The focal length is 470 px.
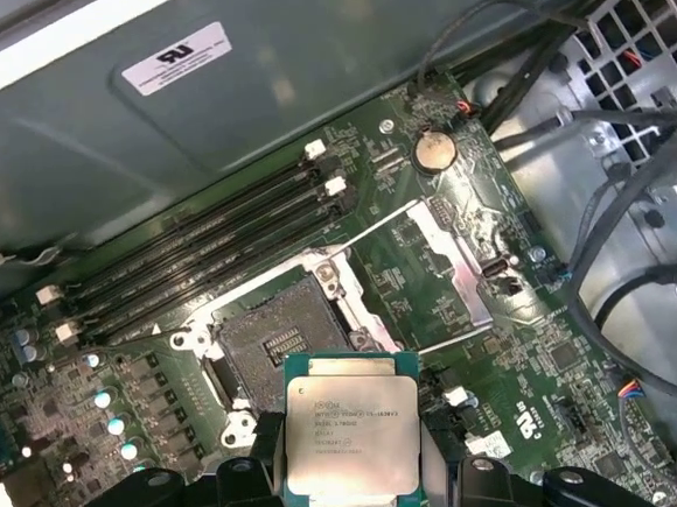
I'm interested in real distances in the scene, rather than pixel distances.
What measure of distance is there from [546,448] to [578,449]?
16 mm

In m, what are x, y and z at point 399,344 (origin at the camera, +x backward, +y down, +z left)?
(-0.235, 0.046, -0.031)

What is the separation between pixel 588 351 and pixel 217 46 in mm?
222

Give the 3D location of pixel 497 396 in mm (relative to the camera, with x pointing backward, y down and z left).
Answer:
(-235, 72, -80)

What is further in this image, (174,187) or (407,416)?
(174,187)

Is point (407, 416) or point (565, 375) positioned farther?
point (565, 375)

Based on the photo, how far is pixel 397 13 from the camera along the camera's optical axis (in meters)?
0.171

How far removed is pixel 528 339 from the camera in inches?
9.31

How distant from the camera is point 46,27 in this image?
89 mm

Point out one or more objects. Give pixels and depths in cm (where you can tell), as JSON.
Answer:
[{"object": "thin wire lever", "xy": [384, 222]}, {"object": "cpu cover", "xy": [454, 254], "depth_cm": 23.8}]

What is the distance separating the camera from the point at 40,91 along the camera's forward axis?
0.366ft

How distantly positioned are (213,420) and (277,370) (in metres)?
0.042

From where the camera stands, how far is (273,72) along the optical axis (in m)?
0.165

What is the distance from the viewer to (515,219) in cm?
24.0

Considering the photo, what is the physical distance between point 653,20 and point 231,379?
248mm

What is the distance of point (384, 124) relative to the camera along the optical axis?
0.240 metres

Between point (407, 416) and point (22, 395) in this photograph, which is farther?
point (22, 395)

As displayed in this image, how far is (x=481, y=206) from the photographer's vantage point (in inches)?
9.44
